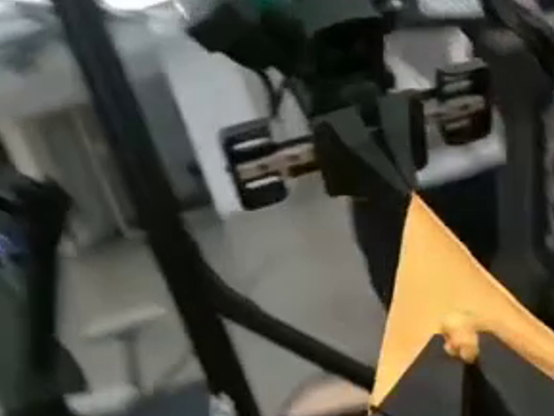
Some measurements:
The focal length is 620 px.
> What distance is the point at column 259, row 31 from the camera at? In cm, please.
That's 42.6 cm.
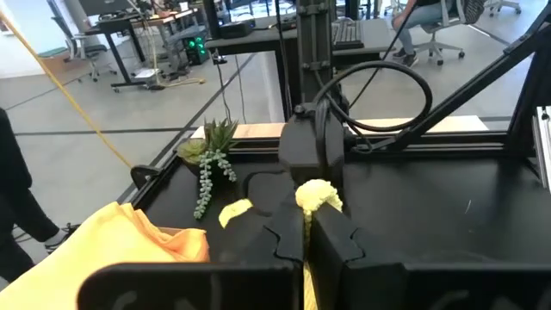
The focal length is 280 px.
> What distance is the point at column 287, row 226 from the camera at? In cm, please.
That's 7.5 cm.
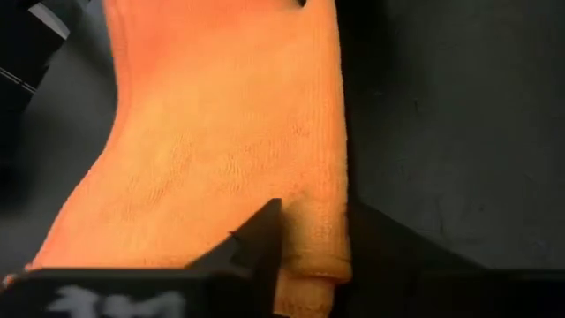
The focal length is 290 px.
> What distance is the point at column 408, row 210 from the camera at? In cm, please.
That's 9.2 cm.
